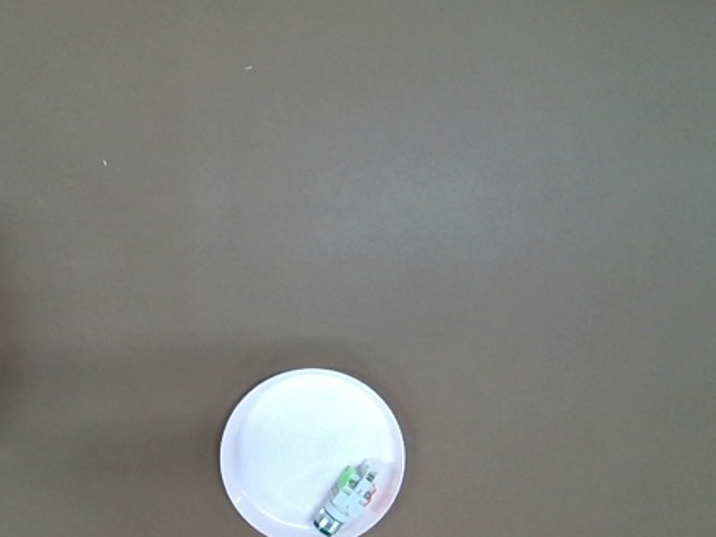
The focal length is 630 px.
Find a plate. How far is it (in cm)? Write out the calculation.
Position in the image: (311, 422)
Endpoints: (221, 458), (404, 458)
Apparent span = 404 − 221 = 183 px
Physical span ≈ 18.3 cm
Distance = focal length × physical span / apparent span = 630 × 18.3 / 183 = 63.0 cm
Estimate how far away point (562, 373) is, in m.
0.618
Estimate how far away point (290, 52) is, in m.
0.589
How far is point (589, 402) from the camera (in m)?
0.621
